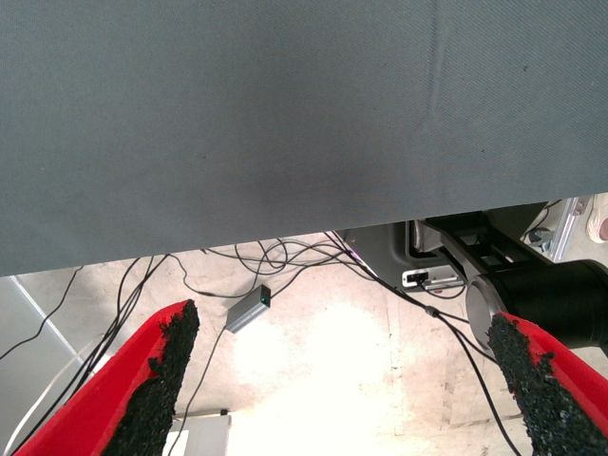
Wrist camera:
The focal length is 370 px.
Give me the depth of the point at x=124, y=106. A rough figure will do. Use a full sentence. -> The camera sees the point at x=124, y=106 at a depth of 185 millimeters.
Give the pixel coordinates of the floor. -> x=323, y=361
